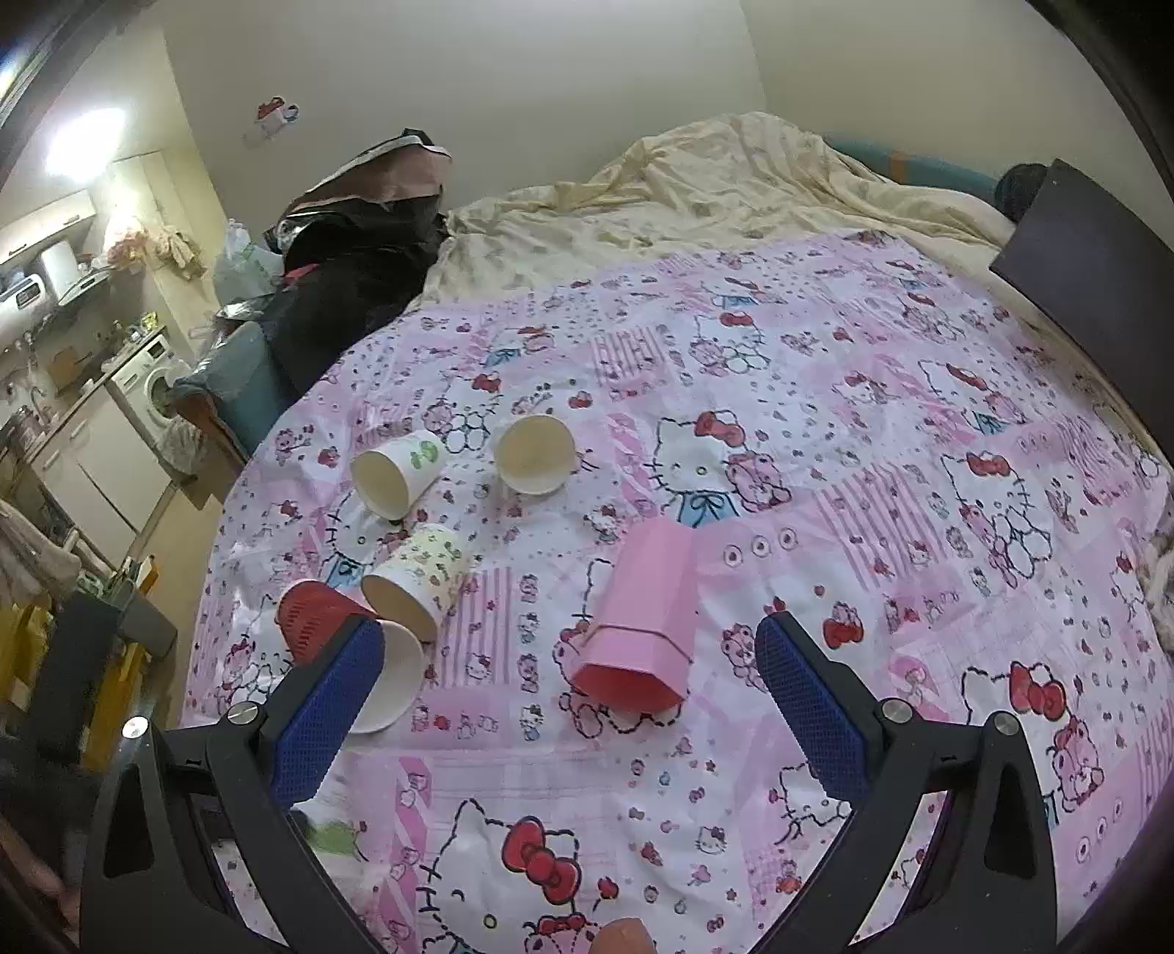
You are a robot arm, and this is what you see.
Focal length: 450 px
Operator: the plain cup at <536, 459>, width
Robot: about 0.071 m
Operator: I'd like the distance from the camera to the white paper cup at <389, 475>.
Robot: about 0.386 m
Operator: What's the depth of the pink bedsheet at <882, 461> in this frame?
Robot: about 0.311 m
